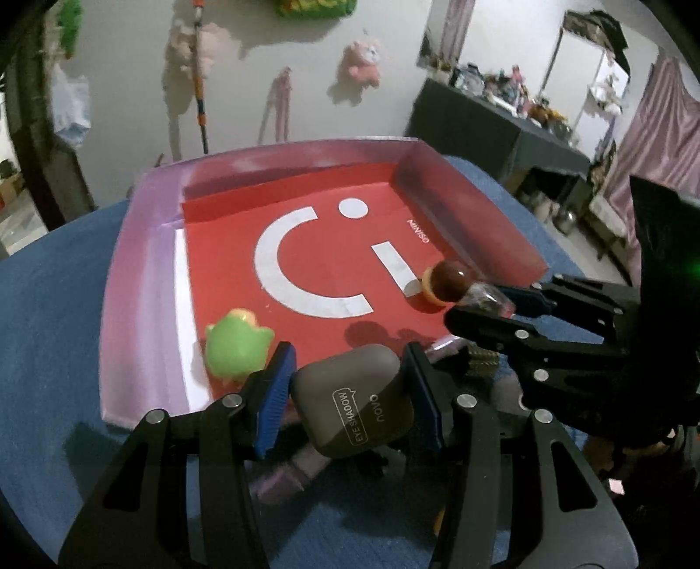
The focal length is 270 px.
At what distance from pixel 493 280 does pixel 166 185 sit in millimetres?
344

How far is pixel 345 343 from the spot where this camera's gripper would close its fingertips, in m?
0.064

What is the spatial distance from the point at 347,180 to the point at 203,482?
0.306 meters

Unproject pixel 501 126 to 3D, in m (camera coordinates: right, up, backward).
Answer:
(0.658, 0.655, -0.884)

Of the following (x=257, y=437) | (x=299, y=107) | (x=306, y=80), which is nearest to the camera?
(x=257, y=437)

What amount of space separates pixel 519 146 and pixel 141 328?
127.8cm

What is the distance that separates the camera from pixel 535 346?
9.9 centimetres

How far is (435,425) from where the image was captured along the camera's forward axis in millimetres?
69

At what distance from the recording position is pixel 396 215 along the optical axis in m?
0.292

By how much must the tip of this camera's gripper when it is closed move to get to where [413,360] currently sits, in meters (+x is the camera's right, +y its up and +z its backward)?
(0.026, 0.002, 0.028)

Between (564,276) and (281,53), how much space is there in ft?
4.182

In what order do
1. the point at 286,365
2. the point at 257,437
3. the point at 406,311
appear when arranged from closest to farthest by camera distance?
the point at 257,437, the point at 286,365, the point at 406,311

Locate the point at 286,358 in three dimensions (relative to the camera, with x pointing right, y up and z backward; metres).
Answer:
(-0.026, -0.033, -0.108)

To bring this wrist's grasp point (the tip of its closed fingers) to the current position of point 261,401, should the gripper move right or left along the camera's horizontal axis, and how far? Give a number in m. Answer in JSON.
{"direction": "left", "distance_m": 0.028}

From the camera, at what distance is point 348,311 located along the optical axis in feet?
0.693

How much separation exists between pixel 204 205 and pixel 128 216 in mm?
90

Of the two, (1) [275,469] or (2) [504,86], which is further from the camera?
(2) [504,86]

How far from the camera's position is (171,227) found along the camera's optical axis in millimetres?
239

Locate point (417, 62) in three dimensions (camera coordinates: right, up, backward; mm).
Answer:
(377, 1167, -1071)

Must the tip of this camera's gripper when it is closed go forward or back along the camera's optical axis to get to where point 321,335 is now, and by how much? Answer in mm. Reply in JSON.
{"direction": "forward", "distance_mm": 65}

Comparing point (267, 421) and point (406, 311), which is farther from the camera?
point (406, 311)

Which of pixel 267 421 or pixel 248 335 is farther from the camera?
pixel 248 335

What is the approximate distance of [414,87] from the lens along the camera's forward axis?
1.200m

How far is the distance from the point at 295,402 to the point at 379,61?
1.475 meters

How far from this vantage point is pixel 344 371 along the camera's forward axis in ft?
0.353

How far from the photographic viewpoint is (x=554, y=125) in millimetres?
1189

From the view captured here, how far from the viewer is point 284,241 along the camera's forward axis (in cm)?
24.8
